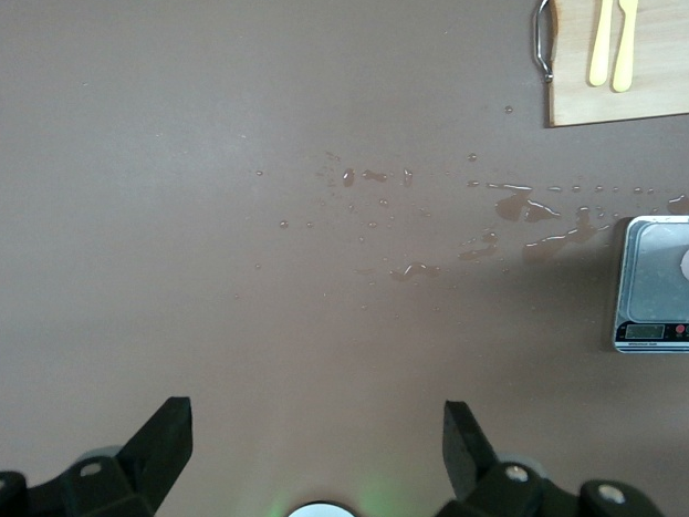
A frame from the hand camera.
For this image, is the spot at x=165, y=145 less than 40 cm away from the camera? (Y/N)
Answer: N
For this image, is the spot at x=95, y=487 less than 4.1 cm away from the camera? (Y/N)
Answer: N
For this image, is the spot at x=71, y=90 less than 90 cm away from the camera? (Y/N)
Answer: Y
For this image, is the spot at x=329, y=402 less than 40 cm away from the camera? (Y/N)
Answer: N
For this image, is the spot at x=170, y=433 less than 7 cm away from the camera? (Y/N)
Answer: N
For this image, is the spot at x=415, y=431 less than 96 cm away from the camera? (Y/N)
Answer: Y
